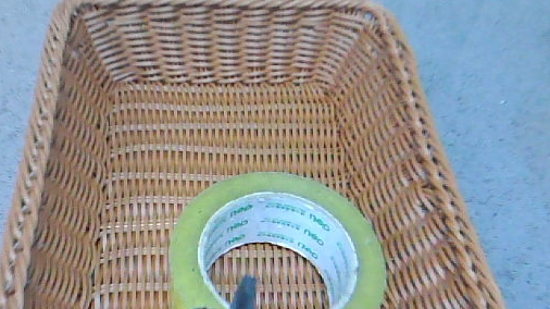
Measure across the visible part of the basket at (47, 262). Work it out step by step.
Physical size ≈ 23.9 cm
Opposite edges: (5, 240), (480, 246)
Size in the image = √((480 - 5)² + (246 - 240)²) = 475 px
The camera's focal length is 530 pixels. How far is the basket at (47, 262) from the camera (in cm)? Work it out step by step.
Distance from the camera = focal length × physical size / size in the image = 530 × 23.9 / 475 = 26.7 cm
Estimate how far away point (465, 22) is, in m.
0.516
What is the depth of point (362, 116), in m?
0.376
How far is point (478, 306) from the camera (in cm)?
26.1
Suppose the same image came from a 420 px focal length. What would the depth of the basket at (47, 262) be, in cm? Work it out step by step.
Distance from the camera = focal length × physical size / size in the image = 420 × 23.9 / 475 = 21.1 cm
